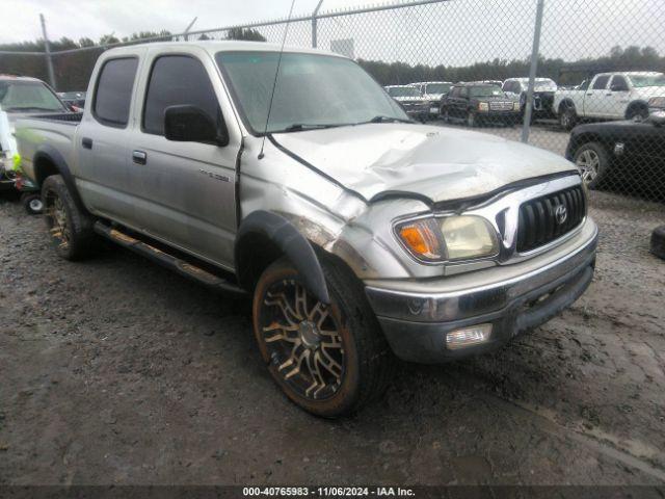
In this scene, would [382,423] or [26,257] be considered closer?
[382,423]

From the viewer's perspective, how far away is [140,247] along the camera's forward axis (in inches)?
146

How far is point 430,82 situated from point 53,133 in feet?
18.7

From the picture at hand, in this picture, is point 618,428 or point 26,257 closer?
point 618,428

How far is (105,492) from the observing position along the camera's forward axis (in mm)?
2115

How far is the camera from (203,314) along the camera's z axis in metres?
3.73

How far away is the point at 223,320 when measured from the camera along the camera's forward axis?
364cm

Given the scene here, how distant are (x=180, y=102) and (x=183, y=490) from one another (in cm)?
228

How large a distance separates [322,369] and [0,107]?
781 cm

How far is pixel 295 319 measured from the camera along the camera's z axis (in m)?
2.58

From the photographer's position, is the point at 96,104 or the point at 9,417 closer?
the point at 9,417

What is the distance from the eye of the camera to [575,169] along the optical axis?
8.98 feet

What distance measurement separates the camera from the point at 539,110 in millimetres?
9477

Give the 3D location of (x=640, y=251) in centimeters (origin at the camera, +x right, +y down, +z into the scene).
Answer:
(303, 2, 492)

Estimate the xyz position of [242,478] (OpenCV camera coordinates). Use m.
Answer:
(-0.39, 1.00, 2.18)

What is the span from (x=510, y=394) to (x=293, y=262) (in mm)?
1443

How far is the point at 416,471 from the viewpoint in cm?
221

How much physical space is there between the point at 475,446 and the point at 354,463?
1.90ft

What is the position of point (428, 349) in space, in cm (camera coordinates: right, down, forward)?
(39, 41, 204)

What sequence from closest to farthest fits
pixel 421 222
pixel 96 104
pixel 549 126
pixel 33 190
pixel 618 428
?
pixel 421 222
pixel 618 428
pixel 96 104
pixel 33 190
pixel 549 126

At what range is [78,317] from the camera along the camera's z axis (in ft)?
12.2

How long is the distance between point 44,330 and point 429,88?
8.57m

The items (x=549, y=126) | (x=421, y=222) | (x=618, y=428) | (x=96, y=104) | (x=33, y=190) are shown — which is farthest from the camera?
(x=549, y=126)
